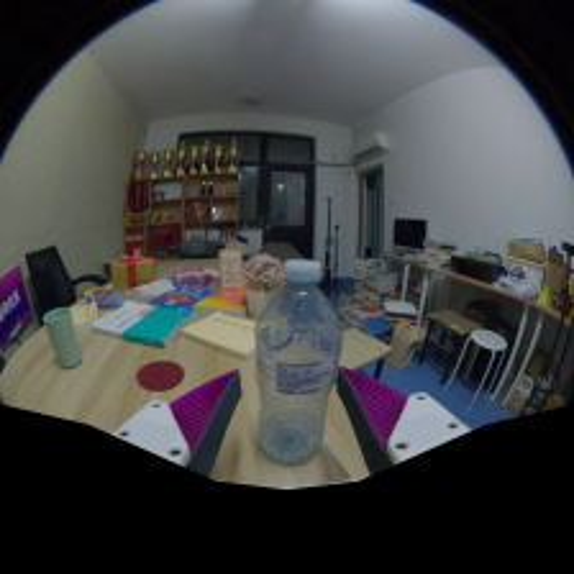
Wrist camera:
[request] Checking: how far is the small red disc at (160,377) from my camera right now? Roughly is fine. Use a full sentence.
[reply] The z-distance from the camera to the small red disc at (160,377) is 0.3 m.
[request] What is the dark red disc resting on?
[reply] The dark red disc is on the wooden table.
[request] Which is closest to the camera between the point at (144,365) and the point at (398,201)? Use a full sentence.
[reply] Between the point at (144,365) and the point at (398,201), the one closer to the camera is the point at (144,365).
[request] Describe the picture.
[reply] A gripper is positioned around a clear plastic bottle on a cluttered wooden table in a room with trophies on shelves and a side desk.
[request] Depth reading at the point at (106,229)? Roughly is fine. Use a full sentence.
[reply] The depth of the point at (106,229) is 2.1 m.
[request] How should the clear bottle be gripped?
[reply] Gently, around its middle
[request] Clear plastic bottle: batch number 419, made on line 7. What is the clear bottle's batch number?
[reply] 419
